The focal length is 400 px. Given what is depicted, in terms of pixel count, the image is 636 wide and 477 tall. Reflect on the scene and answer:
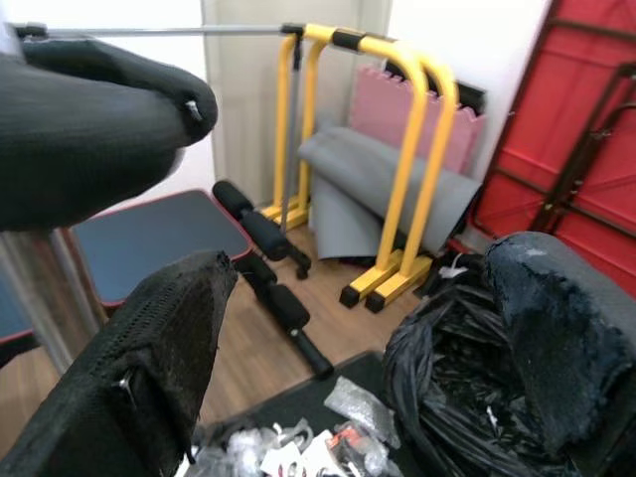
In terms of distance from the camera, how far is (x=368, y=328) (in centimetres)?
125.2

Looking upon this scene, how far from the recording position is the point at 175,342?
0.228ft

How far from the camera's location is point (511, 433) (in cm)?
90.6

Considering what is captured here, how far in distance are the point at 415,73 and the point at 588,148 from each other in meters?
0.46

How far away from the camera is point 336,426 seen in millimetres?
966

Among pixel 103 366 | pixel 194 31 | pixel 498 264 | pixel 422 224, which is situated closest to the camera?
pixel 103 366

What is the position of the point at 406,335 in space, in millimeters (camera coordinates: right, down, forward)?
(199, 231, 911)

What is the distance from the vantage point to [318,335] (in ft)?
3.96

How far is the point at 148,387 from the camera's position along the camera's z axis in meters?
0.06

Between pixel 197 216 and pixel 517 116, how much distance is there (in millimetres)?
924

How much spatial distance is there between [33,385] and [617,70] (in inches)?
61.07

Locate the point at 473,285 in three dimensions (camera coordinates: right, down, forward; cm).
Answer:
(38.4, 13.0, 100.1)

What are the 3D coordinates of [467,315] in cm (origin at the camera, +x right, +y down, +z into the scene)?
(34.9, 19.3, 94.8)

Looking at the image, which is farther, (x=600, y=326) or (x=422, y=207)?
(x=422, y=207)

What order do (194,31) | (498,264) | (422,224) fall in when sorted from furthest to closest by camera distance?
1. (422,224)
2. (194,31)
3. (498,264)

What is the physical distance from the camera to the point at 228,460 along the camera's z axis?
2.821ft

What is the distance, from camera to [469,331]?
3.105ft

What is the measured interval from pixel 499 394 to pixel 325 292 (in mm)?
595

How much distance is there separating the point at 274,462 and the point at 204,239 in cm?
50.3

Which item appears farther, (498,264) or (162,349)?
(498,264)

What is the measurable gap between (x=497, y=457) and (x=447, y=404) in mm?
123

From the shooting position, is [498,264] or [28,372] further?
[28,372]

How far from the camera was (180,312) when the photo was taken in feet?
0.24
